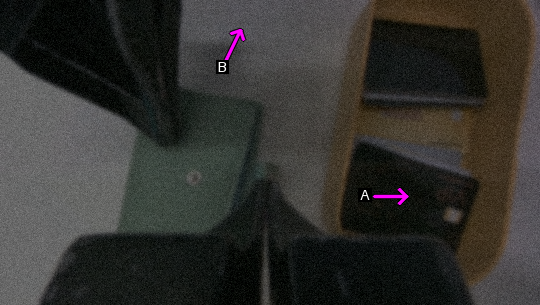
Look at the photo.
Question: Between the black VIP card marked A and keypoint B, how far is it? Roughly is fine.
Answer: approximately 0.16 m

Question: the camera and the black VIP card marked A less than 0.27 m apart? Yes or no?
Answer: yes

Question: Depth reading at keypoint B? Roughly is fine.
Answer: approximately 0.19 m

